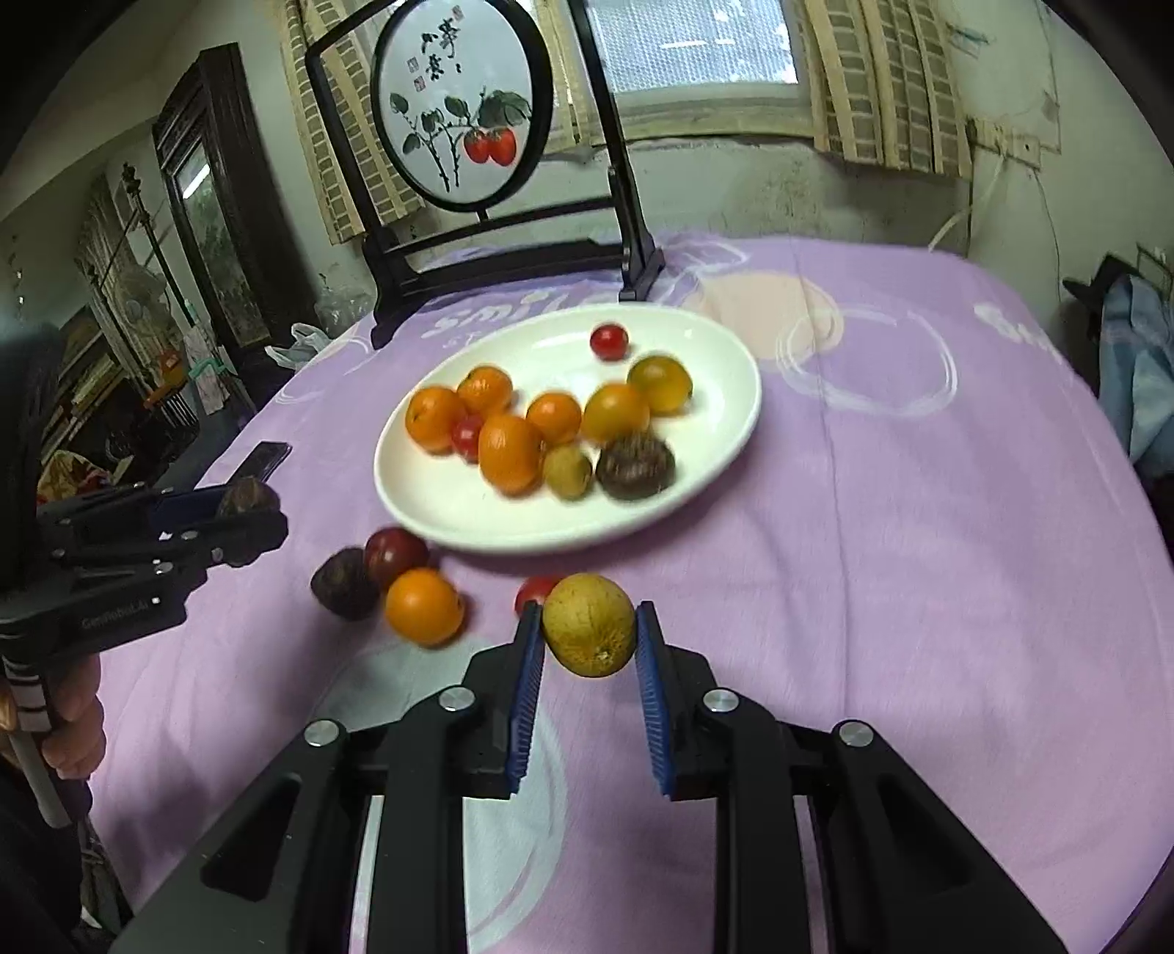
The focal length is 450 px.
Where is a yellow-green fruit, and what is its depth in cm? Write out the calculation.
Pixel: (591, 624)
Endpoints: (584, 573), (594, 678)
Apparent span = √((594 - 584)² + (678 - 573)²) = 105 px
True span ≈ 2.7 cm
Depth = focal length × true span / apparent span = 450 × 2.7 / 105 = 11.6 cm
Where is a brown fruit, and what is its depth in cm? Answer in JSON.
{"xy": [344, 584], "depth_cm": 23.0}
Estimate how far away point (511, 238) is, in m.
1.069
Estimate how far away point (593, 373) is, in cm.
34.1
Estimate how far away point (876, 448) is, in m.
0.228
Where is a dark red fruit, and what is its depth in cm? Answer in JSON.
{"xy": [396, 554], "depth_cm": 22.0}
